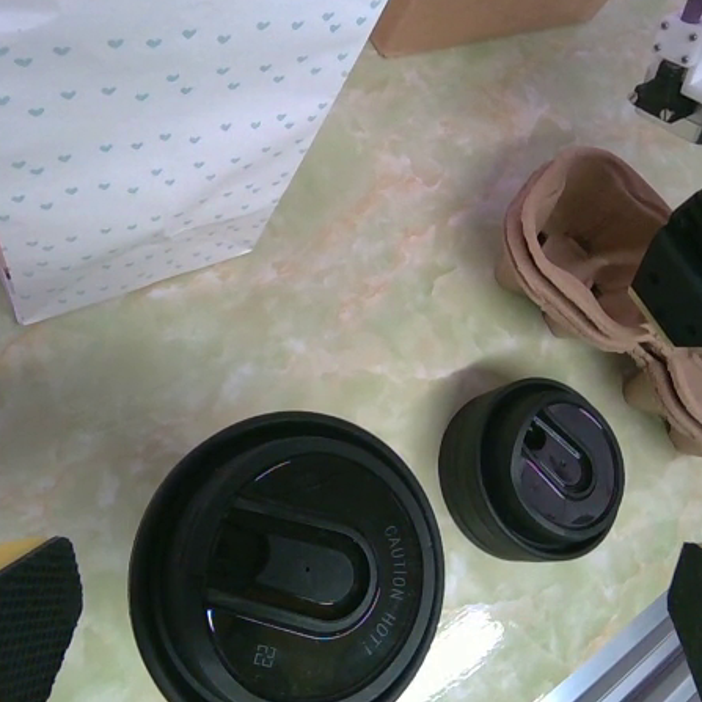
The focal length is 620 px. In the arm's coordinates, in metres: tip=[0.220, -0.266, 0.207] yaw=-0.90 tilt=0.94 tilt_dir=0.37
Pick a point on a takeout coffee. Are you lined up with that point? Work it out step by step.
Takeout coffee: at (285, 569)
Where the gripper would land if it went straight down: (269, 550)
Gap right in the picture ≈ 0.004 m
Gap up in the picture ≈ -0.005 m
Picture right, in the arm's axes = (cos(yaw), sin(yaw)) = (cos(-0.90), sin(-0.90)) = (0.622, -0.783)
Picture up, in the arm's axes = (-sin(yaw), cos(yaw)) = (0.783, 0.622)
Move = gap right × picture right + gap up × picture up = 0.004 × (0.622, -0.783) + (-0.005) × (0.783, 0.622) = (-0.001, -0.006) m
New position = tip + move = (0.220, -0.266) + (-0.001, -0.006) = (0.219, -0.272) m
Length of the move = √((-0.001)² + (-0.006)²) = 0.006 m
Lined up (within 0.02 m)? 0.006 < 0.02, so yes
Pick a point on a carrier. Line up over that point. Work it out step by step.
Carrier: at (602, 264)
Where the gripper would land if it went straight down: (269, 550)
Gap right in the picture ≈ 0.219 m
Gap up in the picture ≈ 0.178 m
Picture right, in the arm's axes = (cos(yaw), sin(yaw)) = (cos(-0.90), sin(-0.90)) = (0.622, -0.783)
Picture up, in the arm's axes = (-sin(yaw), cos(yaw)) = (0.783, 0.622)
Move = gap right × picture right + gap up × picture up = 0.219 × (0.622, -0.783) + 0.178 × (0.783, 0.622) = (0.276, -0.061) m
New position = tip + move = (0.220, -0.266) + (0.276, -0.061) = (0.496, -0.327) m
Length of the move = √(0.276² + (-0.061)²) = 0.283 m
Already lined up (within 0.02 m)? 0.283 ≥ 0.02, so no
